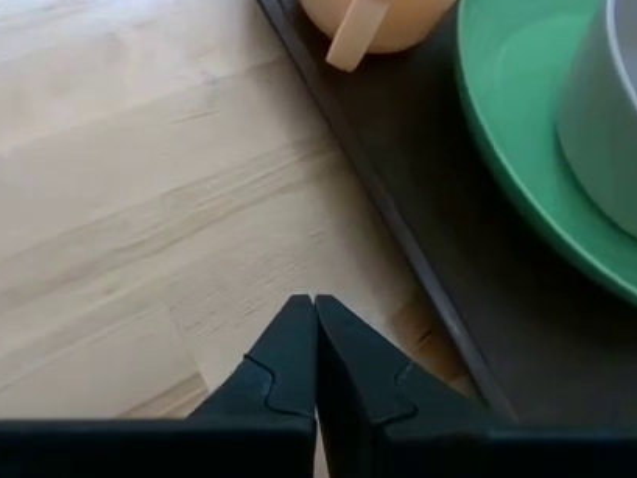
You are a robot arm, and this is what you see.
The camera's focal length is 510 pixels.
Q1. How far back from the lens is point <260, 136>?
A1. 24.5 centimeters.

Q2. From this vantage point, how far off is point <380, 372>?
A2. 7.1 centimeters.

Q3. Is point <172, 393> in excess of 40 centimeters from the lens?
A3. No.

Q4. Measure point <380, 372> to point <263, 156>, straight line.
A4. 18.3 centimeters.

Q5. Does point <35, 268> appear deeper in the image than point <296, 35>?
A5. No.

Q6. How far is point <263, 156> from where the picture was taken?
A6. 24.1 centimeters.

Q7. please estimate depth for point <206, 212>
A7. 22.3 centimeters.

